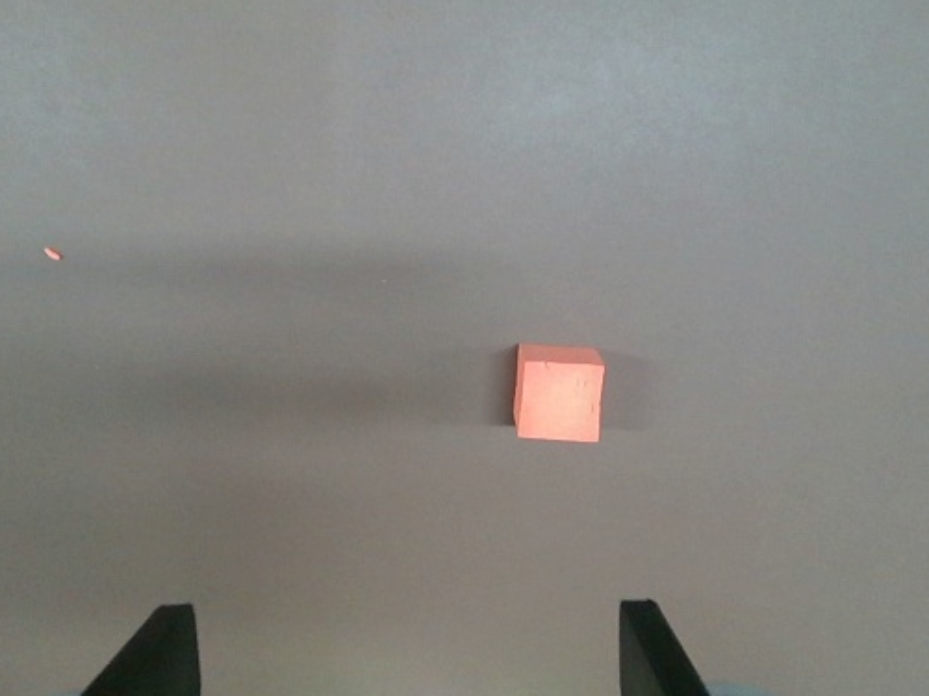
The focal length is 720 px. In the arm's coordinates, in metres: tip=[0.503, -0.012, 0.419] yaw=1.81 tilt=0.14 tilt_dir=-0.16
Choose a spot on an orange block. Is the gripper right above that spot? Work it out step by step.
Orange block: at (560, 377)
Where the gripper would land: (467, 297)
Offset right in the image: about 0.070 m
Offset up in the image: about -0.050 m
Image right, in the arm's axes = (cos(yaw), sin(yaw)) = (cos(1.81), sin(1.81)) = (-0.237, 0.972)
Image up, in the arm's axes = (-sin(yaw), cos(yaw)) = (-0.972, -0.237)
Move = offset right * image right + offset up * image up = 0.070 * (-0.237, 0.972) + (-0.050) * (-0.972, -0.237) = (0.032, 0.080) m
Target = tip + move = (0.503, -0.012) + (0.032, 0.080) = (0.535, 0.068) m
Length of the move = sqrt(0.032^2 + 0.080^2) = 0.086 m
Lined up (within 0.02 m)? 0.086 >= 0.02, so no
